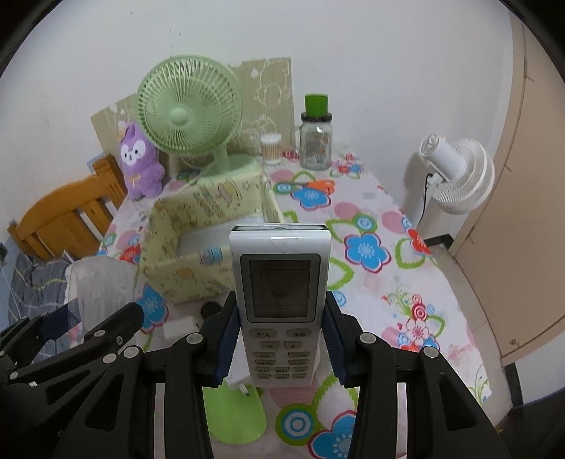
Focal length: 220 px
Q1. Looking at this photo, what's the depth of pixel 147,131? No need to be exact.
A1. 13 inches

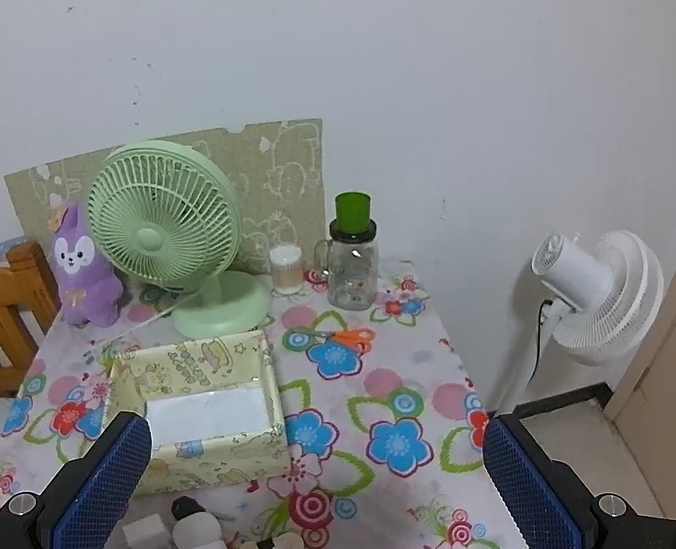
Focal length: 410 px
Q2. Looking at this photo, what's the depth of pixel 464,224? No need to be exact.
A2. 31 inches

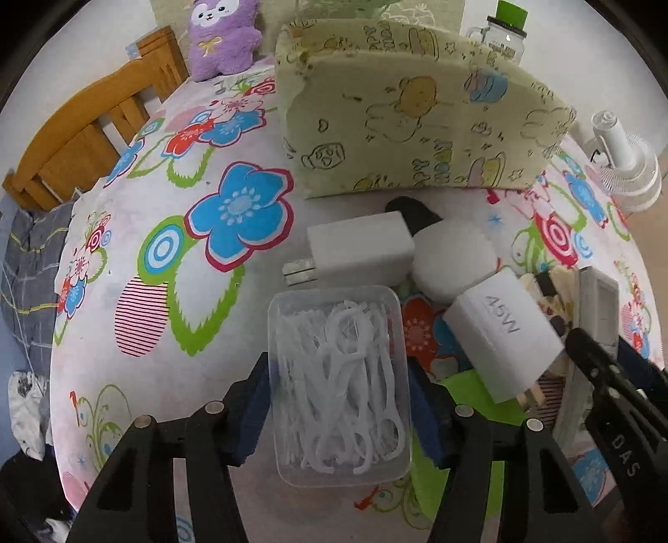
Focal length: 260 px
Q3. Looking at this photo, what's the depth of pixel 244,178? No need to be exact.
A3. 7 inches

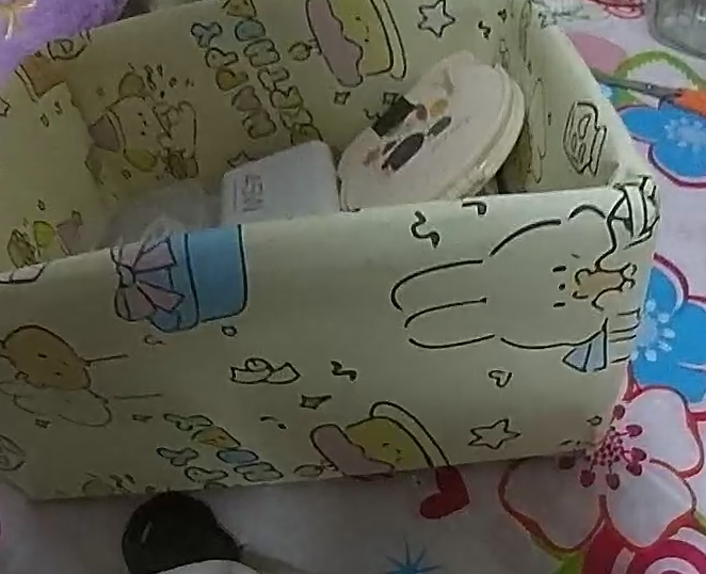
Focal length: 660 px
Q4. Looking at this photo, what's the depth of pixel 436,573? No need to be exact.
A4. 7 inches

